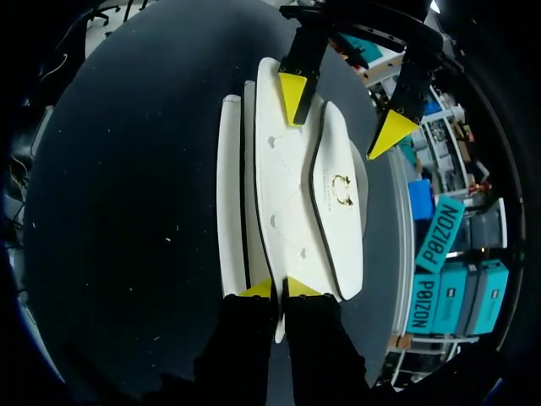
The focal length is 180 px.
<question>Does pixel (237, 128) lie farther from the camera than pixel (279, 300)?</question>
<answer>yep</answer>
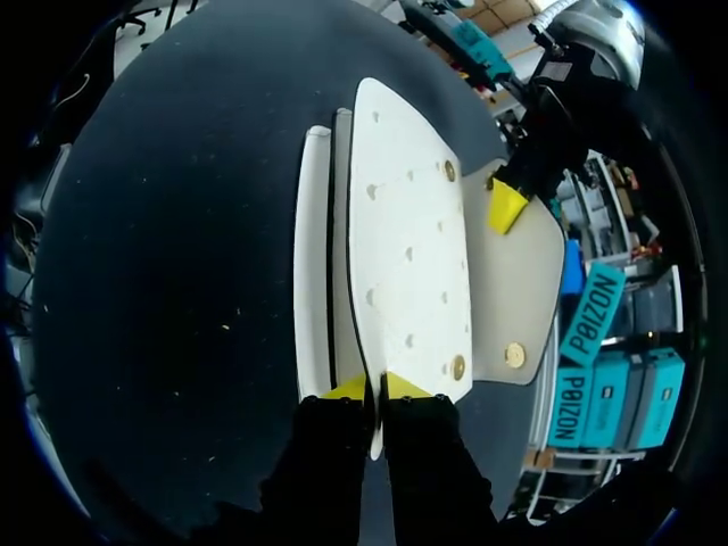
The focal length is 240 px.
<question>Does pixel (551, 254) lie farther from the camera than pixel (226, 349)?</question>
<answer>yep</answer>
